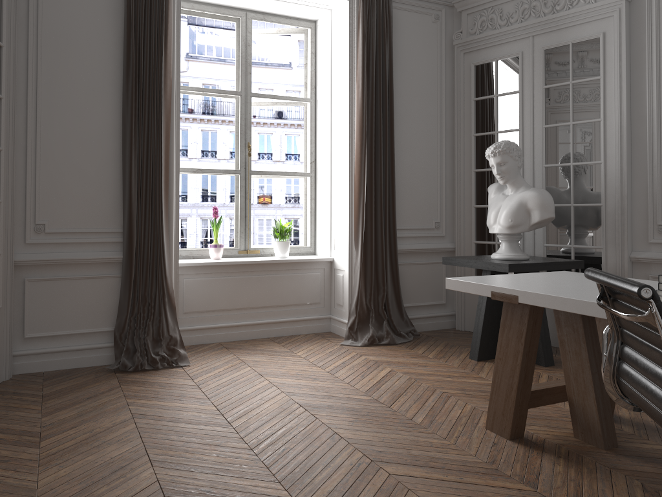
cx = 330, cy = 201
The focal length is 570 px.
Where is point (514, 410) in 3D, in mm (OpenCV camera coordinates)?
(883, 1000, 2742)

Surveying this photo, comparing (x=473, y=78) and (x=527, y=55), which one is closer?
(x=527, y=55)

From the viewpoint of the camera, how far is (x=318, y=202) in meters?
5.62

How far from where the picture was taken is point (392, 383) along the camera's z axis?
370 cm

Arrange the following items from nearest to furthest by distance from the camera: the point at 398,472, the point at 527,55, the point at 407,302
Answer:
1. the point at 398,472
2. the point at 527,55
3. the point at 407,302

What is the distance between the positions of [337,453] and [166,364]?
1.86 m

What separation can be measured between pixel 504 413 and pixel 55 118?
3.47 meters

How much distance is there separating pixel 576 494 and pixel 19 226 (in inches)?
145

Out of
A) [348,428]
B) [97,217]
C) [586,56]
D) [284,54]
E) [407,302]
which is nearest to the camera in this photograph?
[348,428]

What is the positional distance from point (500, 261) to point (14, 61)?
3675mm

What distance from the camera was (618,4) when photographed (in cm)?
438

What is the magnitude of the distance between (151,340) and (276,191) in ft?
14.6

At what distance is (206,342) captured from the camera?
4.82 metres

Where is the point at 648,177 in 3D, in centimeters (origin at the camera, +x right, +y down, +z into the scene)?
(236, -18, 426)

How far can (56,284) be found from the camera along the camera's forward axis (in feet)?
13.2

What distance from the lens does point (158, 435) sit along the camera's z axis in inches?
111

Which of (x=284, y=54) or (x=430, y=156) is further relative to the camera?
(x=284, y=54)

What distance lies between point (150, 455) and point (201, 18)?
22.1 ft

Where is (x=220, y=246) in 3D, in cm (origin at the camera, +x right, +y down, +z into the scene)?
(-97, 39, 501)

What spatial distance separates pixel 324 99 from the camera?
5.52 metres

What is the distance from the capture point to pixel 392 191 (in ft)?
16.8

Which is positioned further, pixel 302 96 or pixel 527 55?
pixel 302 96

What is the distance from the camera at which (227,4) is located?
207 inches
